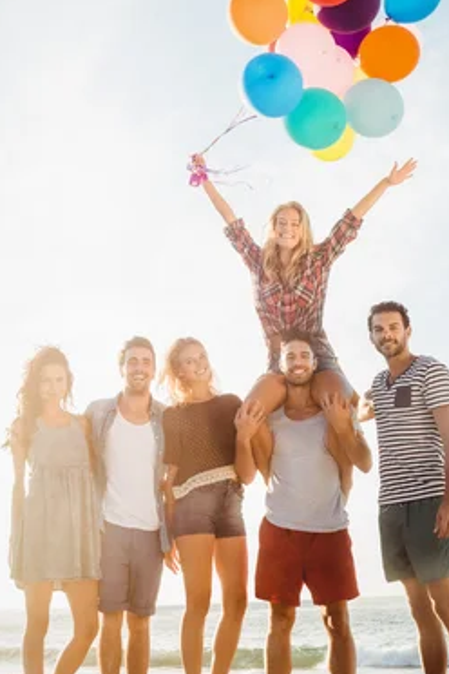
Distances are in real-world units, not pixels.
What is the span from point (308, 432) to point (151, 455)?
97 centimetres

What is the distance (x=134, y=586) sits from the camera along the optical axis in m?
4.43

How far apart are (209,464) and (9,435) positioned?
1149 mm

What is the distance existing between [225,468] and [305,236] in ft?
4.31

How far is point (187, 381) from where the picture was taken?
14.8 feet

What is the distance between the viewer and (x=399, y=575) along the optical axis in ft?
13.2

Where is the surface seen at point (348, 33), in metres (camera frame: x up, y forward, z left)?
(1.83, 4.69, -0.75)

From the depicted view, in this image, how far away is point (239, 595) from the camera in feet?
14.1

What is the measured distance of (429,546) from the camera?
386 centimetres

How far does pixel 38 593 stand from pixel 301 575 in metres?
1.39

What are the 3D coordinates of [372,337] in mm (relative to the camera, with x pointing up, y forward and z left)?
(-3, 4261, -788)

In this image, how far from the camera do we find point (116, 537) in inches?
175

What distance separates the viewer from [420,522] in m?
3.91

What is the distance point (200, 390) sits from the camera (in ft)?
14.8

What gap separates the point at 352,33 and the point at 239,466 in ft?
8.67

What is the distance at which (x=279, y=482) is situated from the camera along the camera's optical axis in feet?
13.7

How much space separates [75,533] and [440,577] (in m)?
1.85

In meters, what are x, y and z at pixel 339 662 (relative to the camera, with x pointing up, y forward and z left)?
(-1.60, 4.07, -0.57)
